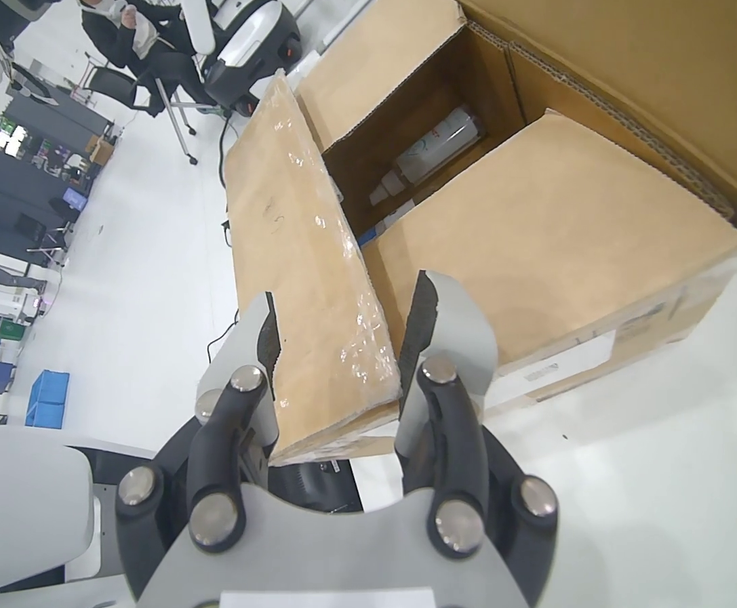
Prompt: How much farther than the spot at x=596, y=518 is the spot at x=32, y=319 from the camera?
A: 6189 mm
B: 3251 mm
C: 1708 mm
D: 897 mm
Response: B

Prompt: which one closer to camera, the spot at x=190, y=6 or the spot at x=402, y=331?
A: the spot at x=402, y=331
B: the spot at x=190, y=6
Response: A

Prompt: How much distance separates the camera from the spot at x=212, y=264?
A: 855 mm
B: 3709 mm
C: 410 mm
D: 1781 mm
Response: D

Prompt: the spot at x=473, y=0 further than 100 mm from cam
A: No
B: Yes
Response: B

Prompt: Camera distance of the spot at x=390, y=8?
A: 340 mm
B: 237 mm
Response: B

